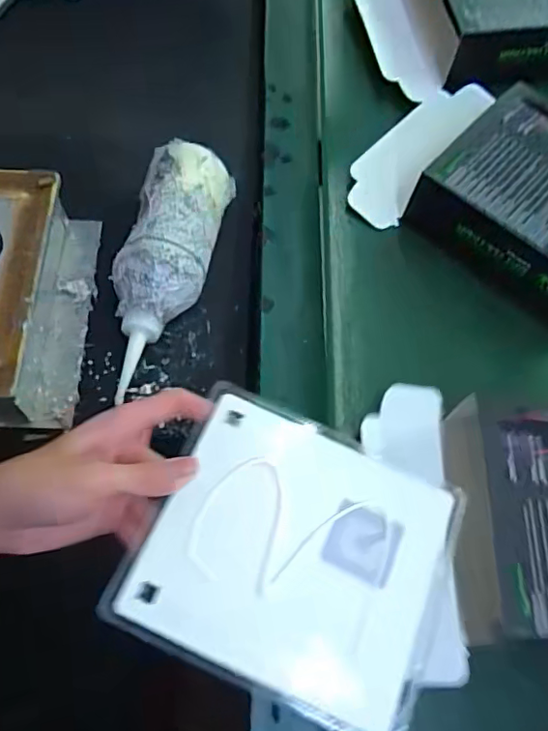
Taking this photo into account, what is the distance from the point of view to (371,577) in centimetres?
30.4

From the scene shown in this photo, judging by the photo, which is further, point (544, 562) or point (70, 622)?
point (70, 622)

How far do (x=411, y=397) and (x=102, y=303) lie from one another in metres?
0.266

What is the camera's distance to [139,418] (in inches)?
12.89

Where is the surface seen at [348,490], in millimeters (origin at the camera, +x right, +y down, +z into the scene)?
(45, 77, 328)

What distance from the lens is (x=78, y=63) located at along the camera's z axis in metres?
0.601

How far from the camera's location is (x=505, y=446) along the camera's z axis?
1.191 ft

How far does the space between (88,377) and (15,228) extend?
12.6cm

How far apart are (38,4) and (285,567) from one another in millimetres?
641

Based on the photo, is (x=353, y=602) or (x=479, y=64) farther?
(x=479, y=64)

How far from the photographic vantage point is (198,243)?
436 mm

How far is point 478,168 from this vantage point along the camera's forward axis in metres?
0.470

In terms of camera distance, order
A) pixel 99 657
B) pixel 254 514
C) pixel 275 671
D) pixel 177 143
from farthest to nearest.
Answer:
pixel 177 143 > pixel 99 657 > pixel 254 514 > pixel 275 671

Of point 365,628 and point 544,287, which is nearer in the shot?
point 365,628

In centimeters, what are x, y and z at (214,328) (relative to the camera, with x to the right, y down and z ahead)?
(-5.3, -3.1, 47.3)

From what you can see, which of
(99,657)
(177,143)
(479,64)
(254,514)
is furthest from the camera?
(479,64)

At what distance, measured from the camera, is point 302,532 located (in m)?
0.312

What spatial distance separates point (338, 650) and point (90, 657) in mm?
244

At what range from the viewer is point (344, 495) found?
326 mm

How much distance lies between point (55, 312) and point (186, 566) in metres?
0.258

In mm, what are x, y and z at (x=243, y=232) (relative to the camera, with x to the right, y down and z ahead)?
(-30, -123, 521)

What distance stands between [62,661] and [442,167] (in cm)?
50.6

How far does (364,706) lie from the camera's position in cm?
26.8
